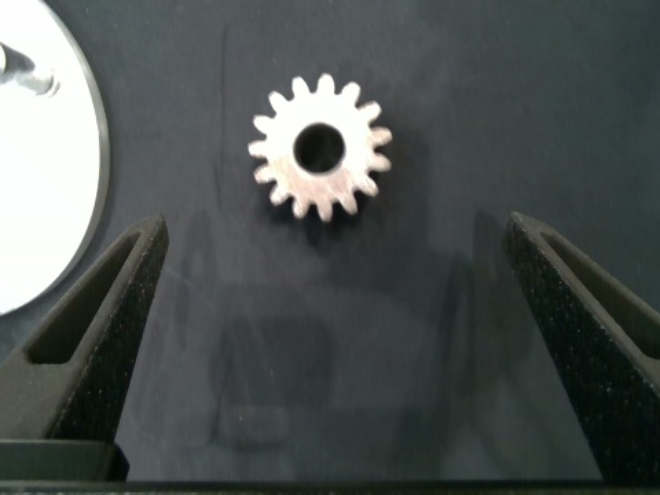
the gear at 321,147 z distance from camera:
156mm
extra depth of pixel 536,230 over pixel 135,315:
21mm
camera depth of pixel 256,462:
182mm
